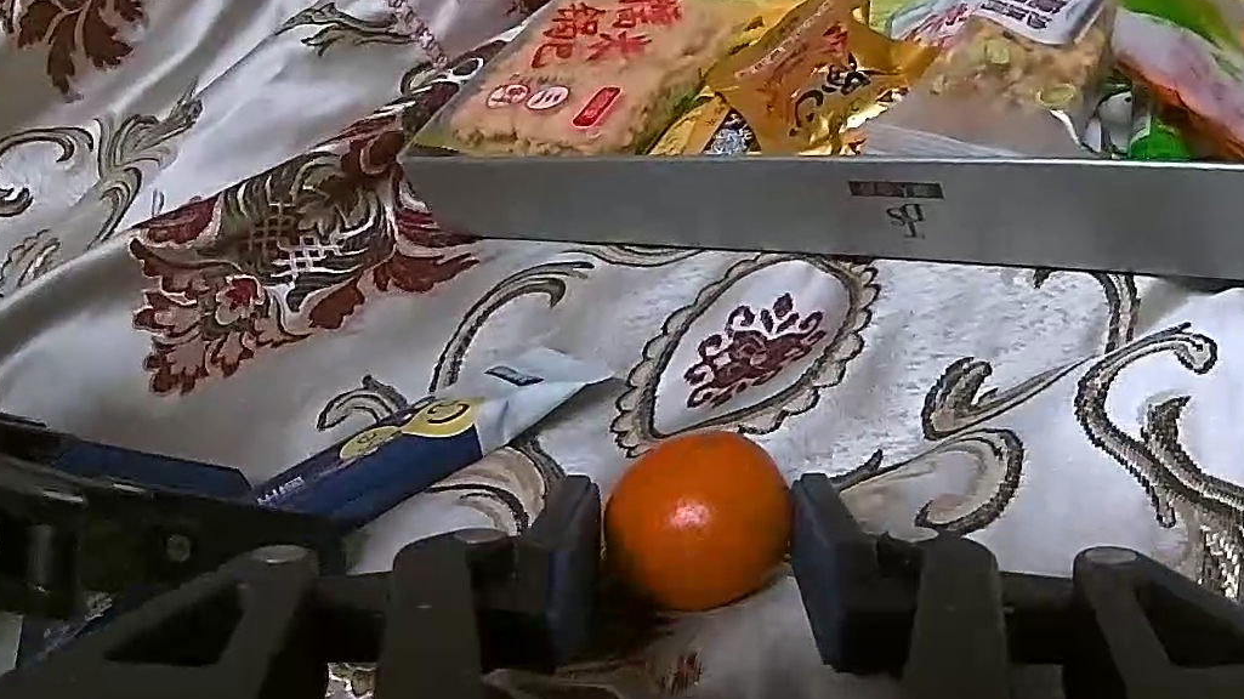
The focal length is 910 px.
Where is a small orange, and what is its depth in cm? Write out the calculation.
Pixel: (700, 515)
Edge pixels: (687, 434), (709, 609)
Apparent span = sqrt((709 - 687)^2 + (609 - 434)^2) = 176 px
Real span: about 2.8 cm
Depth = focal length * real span / apparent span = 910 * 2.8 / 176 = 14.5 cm
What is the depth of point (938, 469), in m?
0.163
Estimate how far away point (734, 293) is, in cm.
25.0
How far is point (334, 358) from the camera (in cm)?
27.4
